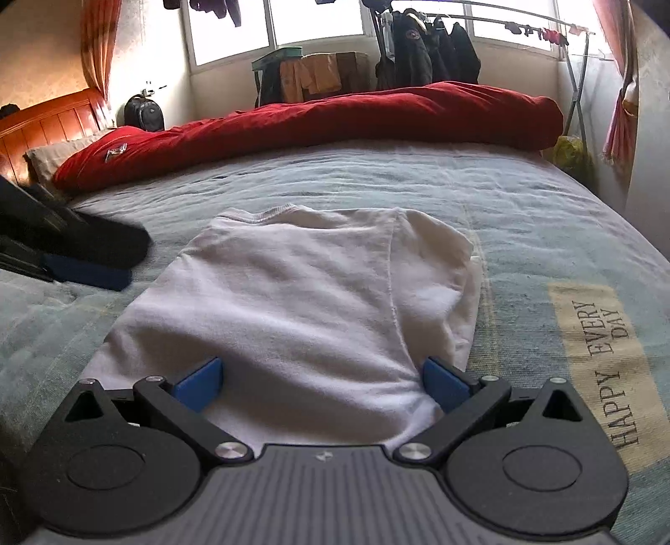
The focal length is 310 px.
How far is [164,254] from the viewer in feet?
0.958

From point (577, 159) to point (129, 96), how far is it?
3.069 metres

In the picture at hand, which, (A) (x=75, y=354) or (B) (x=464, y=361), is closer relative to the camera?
(B) (x=464, y=361)

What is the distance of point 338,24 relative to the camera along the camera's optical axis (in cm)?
179.3

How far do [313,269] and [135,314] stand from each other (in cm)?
11.3

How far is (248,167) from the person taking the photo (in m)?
0.586

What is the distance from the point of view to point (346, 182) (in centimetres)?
41.5

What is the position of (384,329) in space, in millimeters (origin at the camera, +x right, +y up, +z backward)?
(31, -22, -157)

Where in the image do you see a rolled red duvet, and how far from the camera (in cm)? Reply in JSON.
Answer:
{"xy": [335, 121], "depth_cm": 67.1}

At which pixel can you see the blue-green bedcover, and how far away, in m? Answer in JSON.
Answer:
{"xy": [522, 217], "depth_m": 0.295}

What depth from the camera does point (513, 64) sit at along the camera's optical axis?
1570 millimetres

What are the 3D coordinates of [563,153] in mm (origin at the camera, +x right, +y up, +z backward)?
(1652, 918, -1519)

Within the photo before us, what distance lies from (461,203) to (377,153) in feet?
0.915

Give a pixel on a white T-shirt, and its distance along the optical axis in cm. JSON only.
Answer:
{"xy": [293, 301], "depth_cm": 17.9}

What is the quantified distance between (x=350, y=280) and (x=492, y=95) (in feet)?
2.477

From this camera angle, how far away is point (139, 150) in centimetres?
80.7

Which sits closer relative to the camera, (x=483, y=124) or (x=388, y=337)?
(x=388, y=337)

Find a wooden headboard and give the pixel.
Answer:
(50,121)

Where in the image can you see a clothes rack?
(582, 75)

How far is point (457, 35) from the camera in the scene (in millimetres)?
1369

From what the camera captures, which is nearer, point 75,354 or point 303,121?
point 75,354

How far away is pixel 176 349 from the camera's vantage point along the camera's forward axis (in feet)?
0.478
